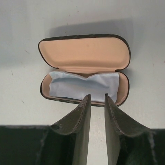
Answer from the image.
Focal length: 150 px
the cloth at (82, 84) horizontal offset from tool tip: 2.6 cm to the left
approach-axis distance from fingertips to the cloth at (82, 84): 7.4 cm
